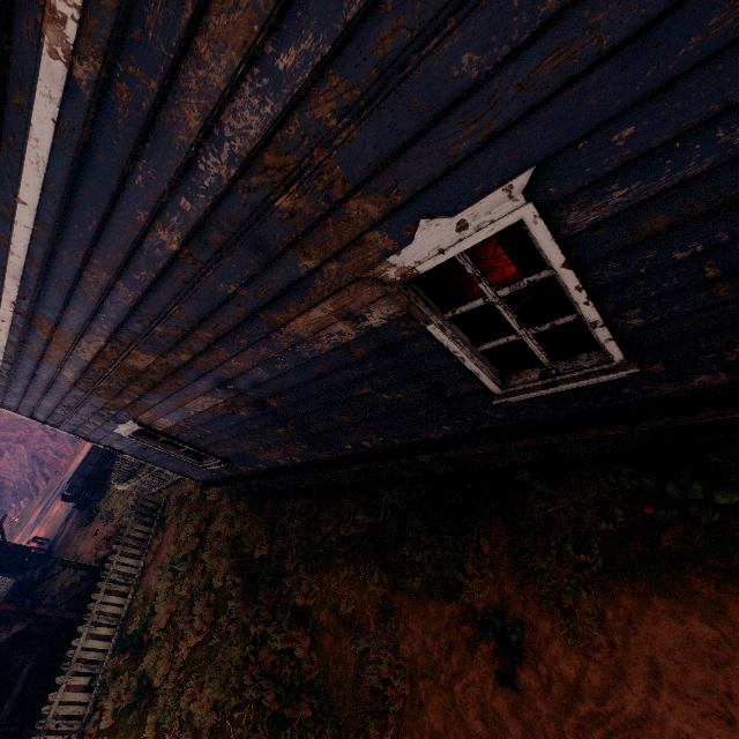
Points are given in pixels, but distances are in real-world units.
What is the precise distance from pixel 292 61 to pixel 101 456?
24096 mm

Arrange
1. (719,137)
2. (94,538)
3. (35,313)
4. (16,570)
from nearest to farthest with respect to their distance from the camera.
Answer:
(719,137), (35,313), (94,538), (16,570)

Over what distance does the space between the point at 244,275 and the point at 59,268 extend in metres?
1.60

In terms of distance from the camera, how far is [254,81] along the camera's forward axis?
1572 mm

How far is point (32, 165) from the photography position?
2.12m

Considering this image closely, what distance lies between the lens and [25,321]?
3664mm

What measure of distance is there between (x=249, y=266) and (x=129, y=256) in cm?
92

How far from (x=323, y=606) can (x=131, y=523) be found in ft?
28.3

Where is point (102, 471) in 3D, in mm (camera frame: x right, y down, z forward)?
(-15656, 5985, 21641)

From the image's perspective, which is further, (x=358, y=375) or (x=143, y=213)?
(x=358, y=375)

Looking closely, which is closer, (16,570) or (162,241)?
(162,241)

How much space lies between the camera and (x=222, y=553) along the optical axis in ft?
27.5

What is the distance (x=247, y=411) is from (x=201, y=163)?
3086mm

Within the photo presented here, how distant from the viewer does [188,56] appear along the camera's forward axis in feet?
5.06

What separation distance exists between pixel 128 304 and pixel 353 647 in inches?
203

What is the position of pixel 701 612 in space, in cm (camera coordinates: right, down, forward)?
(261, 191, 291)

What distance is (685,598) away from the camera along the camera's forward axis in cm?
302

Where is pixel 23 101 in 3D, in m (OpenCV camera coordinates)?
(-1.71, -1.33, 1.82)

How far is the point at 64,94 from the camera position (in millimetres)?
1764

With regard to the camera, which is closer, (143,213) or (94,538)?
(143,213)

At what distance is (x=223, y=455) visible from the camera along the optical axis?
621 cm

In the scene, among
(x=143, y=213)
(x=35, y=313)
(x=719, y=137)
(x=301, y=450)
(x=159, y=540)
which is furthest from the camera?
(x=159, y=540)

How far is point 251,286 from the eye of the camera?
104 inches
